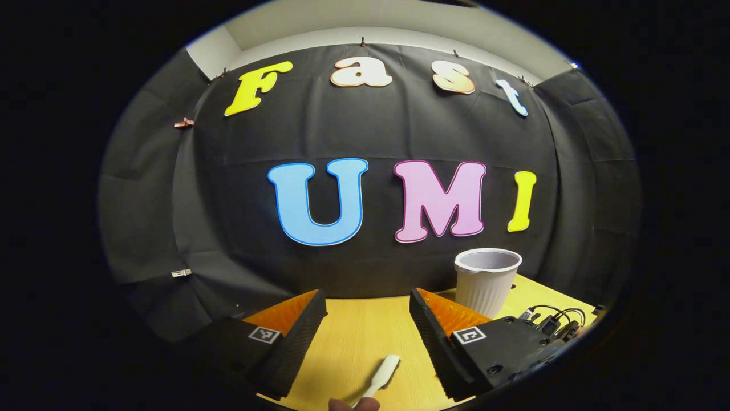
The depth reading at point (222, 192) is 57.6cm.
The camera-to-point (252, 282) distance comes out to 63.3cm.
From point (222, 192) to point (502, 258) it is 115.3cm.
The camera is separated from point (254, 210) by 59.0cm.
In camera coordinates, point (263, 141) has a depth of 55.7cm.
